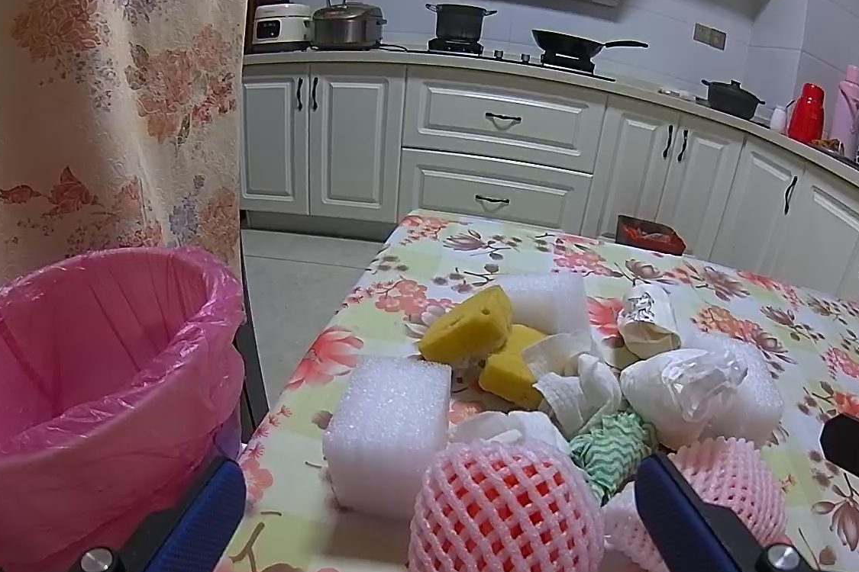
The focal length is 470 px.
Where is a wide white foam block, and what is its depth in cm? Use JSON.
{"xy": [385, 431], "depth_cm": 21.2}
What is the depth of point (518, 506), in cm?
16.6
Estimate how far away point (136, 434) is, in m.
0.182
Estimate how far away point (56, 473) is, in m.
0.152
